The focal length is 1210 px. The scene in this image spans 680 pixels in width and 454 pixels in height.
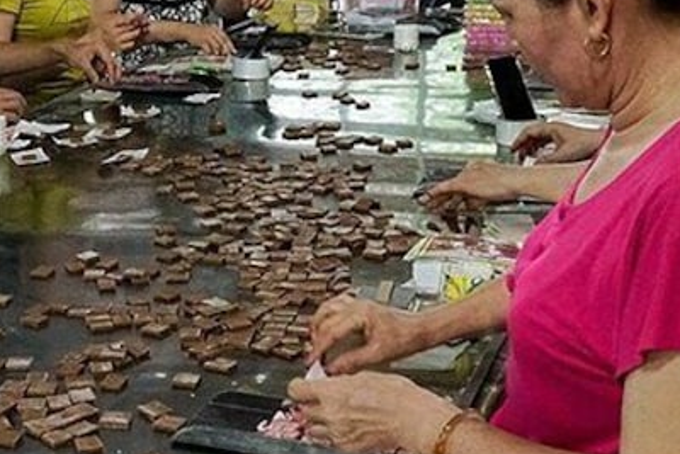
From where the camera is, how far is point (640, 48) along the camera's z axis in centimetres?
129

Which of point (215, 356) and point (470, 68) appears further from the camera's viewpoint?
point (470, 68)

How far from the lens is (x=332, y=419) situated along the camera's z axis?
4.54ft

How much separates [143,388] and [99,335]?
0.21 metres

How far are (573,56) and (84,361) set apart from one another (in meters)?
0.85

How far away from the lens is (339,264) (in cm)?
217

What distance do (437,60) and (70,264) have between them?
2239 mm

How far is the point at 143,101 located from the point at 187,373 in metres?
1.90

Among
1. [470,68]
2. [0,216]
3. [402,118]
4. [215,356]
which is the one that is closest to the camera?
[215,356]

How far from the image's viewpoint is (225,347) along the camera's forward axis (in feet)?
5.92

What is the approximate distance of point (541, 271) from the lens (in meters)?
1.38

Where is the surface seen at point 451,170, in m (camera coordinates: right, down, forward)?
(0.25, -0.13, 2.78)

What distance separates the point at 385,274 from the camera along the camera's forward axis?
212 cm

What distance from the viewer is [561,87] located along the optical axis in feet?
4.39

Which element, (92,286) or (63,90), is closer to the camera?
(92,286)

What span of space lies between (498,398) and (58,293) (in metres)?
0.77

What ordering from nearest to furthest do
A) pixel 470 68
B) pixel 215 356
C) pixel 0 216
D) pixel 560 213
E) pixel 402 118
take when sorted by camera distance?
pixel 560 213, pixel 215 356, pixel 0 216, pixel 402 118, pixel 470 68

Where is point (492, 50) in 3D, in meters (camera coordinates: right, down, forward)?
(0.50, -0.59, 4.07)

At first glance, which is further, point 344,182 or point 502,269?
point 344,182

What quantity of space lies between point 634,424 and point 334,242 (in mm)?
1117

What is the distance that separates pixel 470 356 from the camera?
1.78m

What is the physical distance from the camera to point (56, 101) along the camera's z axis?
136 inches

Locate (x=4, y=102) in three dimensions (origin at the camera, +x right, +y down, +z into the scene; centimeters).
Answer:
(-85, -31, 299)
